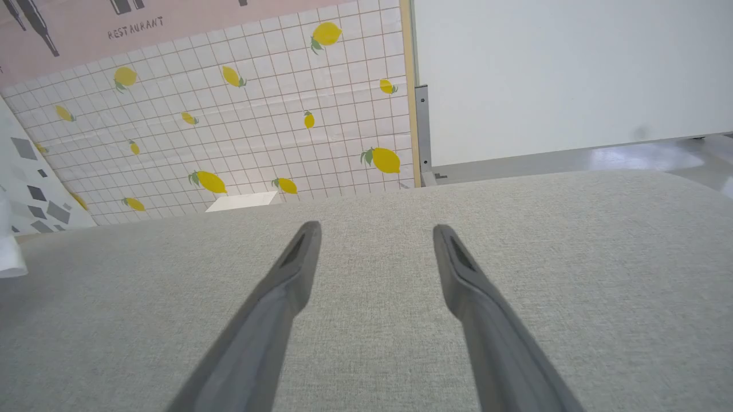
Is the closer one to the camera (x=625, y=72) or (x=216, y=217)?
(x=216, y=217)

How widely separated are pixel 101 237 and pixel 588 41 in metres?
1.244

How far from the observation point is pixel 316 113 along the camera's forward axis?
2.601 ft

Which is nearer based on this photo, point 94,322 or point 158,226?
point 94,322

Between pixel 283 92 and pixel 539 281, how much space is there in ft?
2.484

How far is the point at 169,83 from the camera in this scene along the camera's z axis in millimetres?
764

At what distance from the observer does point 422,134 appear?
964mm

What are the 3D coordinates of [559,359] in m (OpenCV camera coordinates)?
(0.111, 0.089, 0.159)

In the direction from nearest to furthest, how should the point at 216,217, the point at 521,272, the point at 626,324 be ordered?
the point at 626,324 → the point at 521,272 → the point at 216,217

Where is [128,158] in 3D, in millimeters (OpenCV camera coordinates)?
(-778, -153, 894)

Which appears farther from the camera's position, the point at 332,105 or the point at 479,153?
the point at 479,153

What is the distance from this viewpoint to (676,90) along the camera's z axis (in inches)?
34.04

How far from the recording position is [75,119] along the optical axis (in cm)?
83.2

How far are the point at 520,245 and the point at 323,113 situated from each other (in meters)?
0.672

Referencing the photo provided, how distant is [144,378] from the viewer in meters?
0.184

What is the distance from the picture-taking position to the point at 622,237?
0.240 metres

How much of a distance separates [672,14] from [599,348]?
115.5cm

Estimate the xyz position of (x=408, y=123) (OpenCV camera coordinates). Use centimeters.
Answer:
(11.7, -22.9, 79.6)

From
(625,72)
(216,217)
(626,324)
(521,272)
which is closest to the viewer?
(626,324)

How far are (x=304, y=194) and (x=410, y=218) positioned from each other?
664 mm

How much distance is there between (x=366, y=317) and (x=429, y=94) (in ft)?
2.834

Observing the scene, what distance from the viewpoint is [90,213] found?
1.027 meters

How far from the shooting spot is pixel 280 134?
0.829 m
